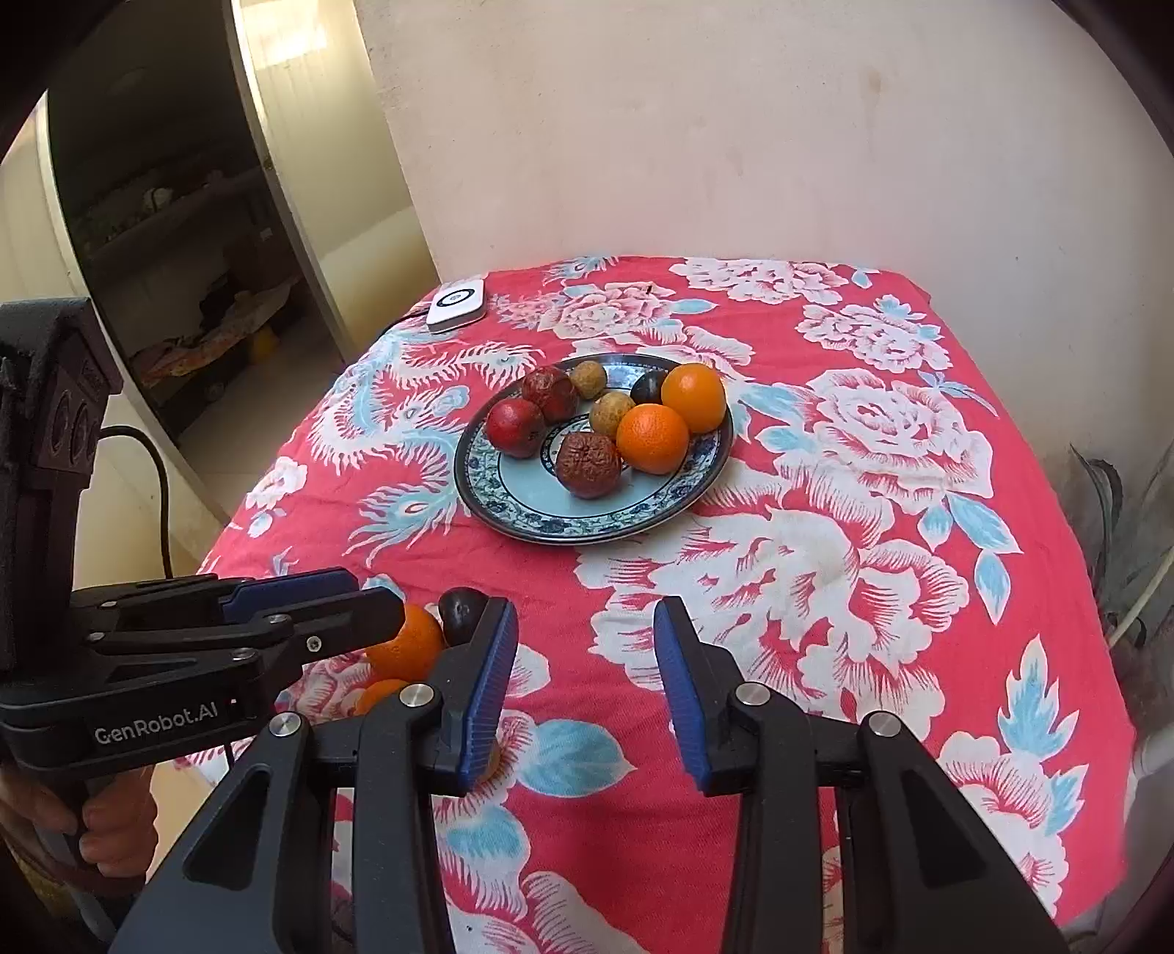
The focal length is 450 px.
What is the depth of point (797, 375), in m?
0.264
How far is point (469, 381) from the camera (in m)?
0.326
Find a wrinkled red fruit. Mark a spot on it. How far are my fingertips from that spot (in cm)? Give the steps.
Where the fingertips would meet: pixel (592, 618), depth ≈ 12.9 cm
Wrinkled red fruit: pixel (515, 422), depth ≈ 23.0 cm
Ahead = object depth - fingertip depth = 23.0 - 12.9 = 10.1 cm
Right of the fingertips ≈ -3.9 cm
Down from the fingertips ≈ -7.4 cm
Distance = sqrt(ahead^2 + right^2 + down^2) = sqrt(10.1^2 + (-3.9)^2 + (-7.4)^2) = 13.1 cm
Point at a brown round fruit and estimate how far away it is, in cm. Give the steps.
Position in the image: (588, 465)
Edge pixels: (556, 458), (620, 472)
Size in the image = sqrt((620 - 556)^2 + (472 - 458)^2) = 66 px
Real size ≈ 2.9 cm
Depth = focal length * real size / size in the image = 450 * 2.9 / 66 = 19.8 cm
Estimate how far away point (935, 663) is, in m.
0.129
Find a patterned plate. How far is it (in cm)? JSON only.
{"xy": [519, 498], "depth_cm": 22.6}
